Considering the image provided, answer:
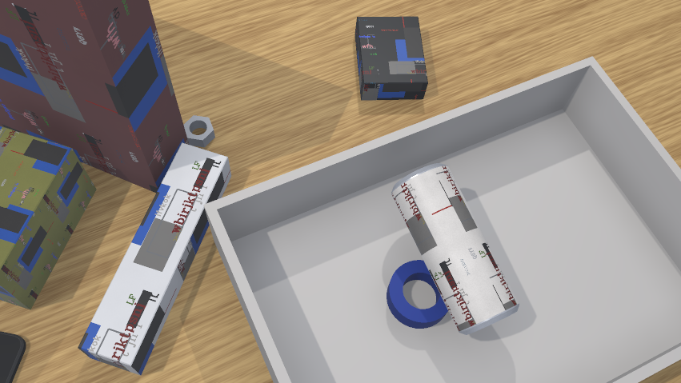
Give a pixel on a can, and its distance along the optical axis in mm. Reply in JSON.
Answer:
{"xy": [454, 249], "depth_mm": 514}

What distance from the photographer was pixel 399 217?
0.604 m

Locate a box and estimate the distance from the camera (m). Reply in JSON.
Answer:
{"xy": [156, 261], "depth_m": 0.535}

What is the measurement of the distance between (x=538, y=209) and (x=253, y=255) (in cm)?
26.7

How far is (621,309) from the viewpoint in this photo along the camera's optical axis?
1.892 feet

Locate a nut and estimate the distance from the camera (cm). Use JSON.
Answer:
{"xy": [197, 124], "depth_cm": 63.1}

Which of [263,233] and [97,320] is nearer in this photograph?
[97,320]

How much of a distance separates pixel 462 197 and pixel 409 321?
11.2 cm

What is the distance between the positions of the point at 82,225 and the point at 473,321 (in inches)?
13.65

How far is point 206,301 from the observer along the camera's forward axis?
561mm

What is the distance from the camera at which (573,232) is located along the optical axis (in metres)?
0.608

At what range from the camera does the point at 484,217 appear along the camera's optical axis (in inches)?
23.97

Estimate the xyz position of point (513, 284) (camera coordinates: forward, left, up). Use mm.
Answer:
(581, -153, -82)

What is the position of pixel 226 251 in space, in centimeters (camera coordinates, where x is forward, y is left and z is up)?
(50.3, 8.7, -4.6)

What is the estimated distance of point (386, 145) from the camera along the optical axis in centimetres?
55.8

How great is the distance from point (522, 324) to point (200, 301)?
27.6 centimetres

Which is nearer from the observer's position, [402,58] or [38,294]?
[38,294]

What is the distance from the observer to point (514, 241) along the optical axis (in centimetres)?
60.0

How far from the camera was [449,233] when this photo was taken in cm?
51.6
